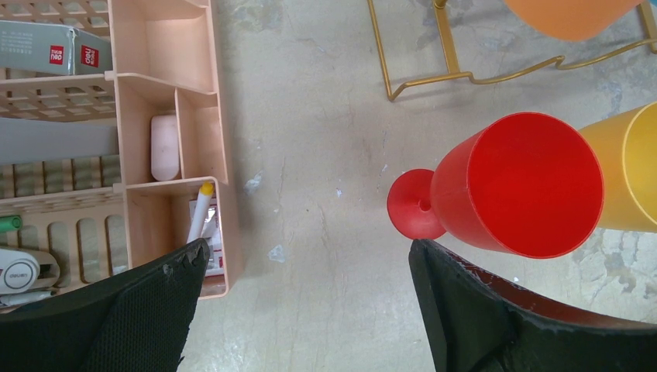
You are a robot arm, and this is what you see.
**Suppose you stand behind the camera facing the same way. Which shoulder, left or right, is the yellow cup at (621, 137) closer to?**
right

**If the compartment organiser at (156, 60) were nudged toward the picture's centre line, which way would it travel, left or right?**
right

